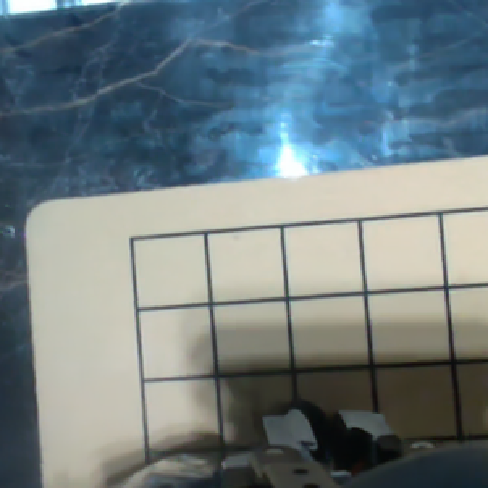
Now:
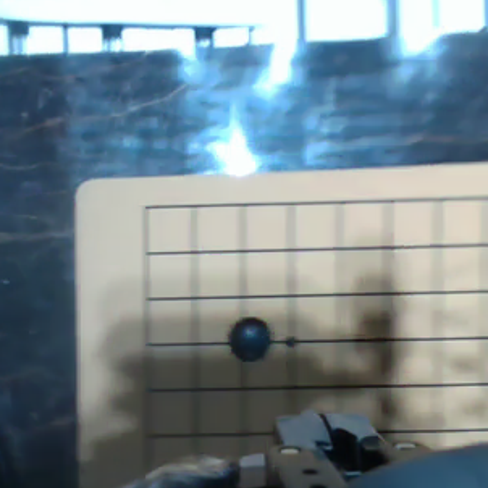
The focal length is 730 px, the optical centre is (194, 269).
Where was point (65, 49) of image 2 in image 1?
[2, 10]
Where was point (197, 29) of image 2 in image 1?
out of view
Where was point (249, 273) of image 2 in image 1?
[297, 334]
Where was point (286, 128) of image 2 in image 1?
[344, 103]
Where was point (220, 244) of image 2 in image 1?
[250, 290]
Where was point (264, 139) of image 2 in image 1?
[310, 123]
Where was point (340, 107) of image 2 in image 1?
[427, 64]
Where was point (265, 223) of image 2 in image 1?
[319, 253]
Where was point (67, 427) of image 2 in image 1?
out of view
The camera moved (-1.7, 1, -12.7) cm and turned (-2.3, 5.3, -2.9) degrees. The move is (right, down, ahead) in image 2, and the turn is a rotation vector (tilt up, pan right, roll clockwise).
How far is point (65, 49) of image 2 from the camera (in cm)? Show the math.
In image 1: (2, 10)
Lens distortion: small
With the camera's turn undone = (2, 10) rotated by (2.3, -5.3, 2.9) degrees = (-61, -43)
Parallax in x = -61 - 65 = -126 px
Pixels from centre = -61 - 194 = -255 px
Depth = (focal length · move right - pixels from centre · move ahead) / parallax = (730 · (-1.7) - (-255) · (-12.7)) / (-126) = (-1241 - 3238.5) / (-126) = -4479.5 / (-126) = 35.6 cm
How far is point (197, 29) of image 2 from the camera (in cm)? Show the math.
In image 1: out of view, so can't triangulate
Depth ≈ 35.5 cm
